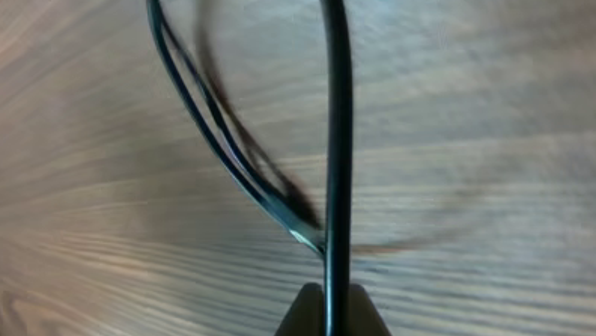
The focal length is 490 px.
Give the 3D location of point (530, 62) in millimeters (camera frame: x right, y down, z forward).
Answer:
(53, -24, 106)

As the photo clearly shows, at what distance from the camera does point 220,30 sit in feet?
0.547

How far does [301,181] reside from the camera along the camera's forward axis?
6.93 inches

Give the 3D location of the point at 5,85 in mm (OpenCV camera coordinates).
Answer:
(-181, -52, 313)

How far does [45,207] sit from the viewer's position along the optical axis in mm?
369

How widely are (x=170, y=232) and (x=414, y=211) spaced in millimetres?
151

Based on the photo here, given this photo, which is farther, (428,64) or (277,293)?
(277,293)

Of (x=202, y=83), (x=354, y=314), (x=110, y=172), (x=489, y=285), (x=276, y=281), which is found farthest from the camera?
(x=110, y=172)

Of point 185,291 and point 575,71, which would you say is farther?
point 185,291

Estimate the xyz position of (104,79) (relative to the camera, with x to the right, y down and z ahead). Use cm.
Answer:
(-8.9, -4.2, 23.2)

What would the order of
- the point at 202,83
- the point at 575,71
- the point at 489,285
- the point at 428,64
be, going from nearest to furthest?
1. the point at 575,71
2. the point at 428,64
3. the point at 489,285
4. the point at 202,83

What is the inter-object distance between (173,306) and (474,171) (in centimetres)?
22.5

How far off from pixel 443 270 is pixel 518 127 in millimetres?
57

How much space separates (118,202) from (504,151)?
0.225m

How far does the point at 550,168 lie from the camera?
11.5 cm

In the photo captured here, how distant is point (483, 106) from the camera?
0.389 feet

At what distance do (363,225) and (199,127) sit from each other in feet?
0.251

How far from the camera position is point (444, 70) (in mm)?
120

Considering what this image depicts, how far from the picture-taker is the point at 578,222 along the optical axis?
0.382 feet

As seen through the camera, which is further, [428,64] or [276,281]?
[276,281]

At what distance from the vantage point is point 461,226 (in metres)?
0.140

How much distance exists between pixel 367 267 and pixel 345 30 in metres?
0.085

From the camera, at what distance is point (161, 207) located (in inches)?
9.98
